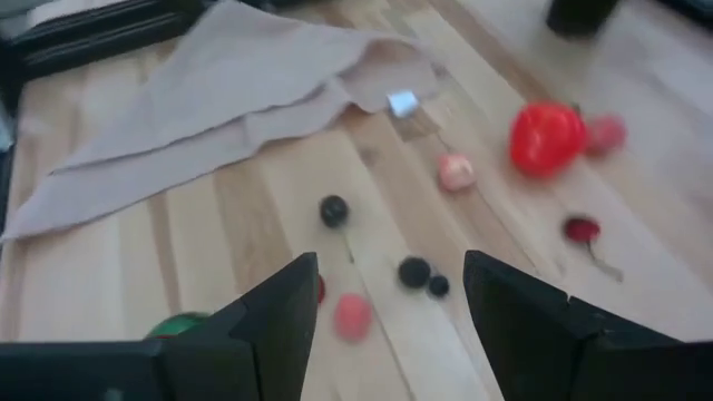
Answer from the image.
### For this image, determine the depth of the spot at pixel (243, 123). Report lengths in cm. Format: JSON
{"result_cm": 36.1}

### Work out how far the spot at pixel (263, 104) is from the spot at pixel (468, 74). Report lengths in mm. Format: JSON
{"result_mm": 217}

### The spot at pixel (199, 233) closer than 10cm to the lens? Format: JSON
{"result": false}

